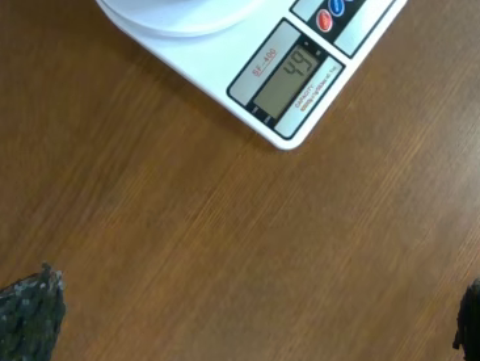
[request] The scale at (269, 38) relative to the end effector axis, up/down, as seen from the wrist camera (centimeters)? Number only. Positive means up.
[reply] +1.2
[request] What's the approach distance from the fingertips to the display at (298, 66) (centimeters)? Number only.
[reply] 22.1
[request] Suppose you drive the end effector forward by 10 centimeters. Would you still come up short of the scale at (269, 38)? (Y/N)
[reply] Y
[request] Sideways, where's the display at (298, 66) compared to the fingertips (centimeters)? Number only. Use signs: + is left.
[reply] -2.1
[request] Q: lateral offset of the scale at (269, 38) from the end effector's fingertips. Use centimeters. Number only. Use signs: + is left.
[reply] -0.1
